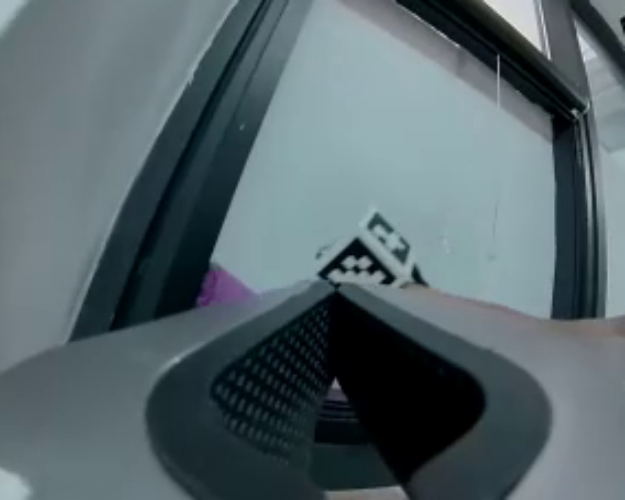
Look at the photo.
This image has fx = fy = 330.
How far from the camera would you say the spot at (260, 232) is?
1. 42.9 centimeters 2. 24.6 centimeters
1
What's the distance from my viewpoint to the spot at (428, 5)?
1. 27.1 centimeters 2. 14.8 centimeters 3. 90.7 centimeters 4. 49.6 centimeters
4
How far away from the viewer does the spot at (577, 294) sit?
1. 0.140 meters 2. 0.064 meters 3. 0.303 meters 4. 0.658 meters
4
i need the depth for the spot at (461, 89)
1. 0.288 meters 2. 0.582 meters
2
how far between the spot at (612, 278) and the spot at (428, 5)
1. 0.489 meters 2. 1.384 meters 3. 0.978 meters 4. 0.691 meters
3
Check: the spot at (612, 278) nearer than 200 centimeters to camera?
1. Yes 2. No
1
